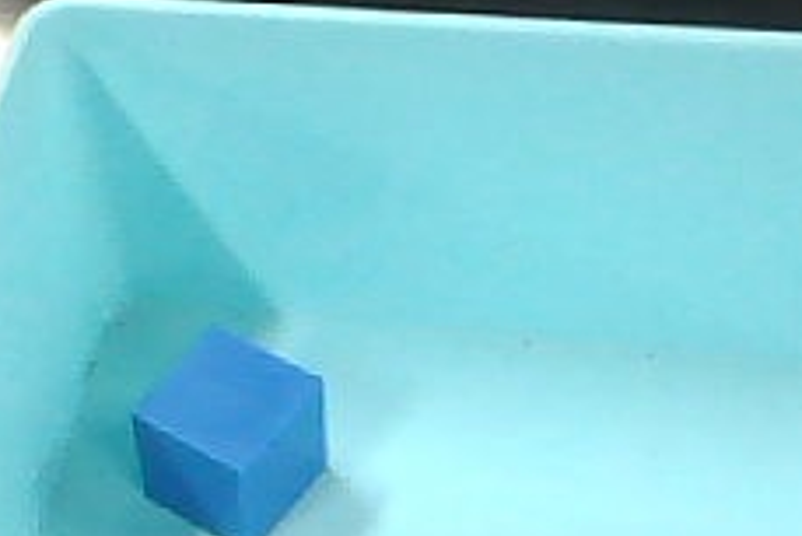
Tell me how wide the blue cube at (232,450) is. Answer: The blue cube at (232,450): about 4.7 cm.
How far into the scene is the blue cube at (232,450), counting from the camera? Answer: 40.0 cm from the camera.
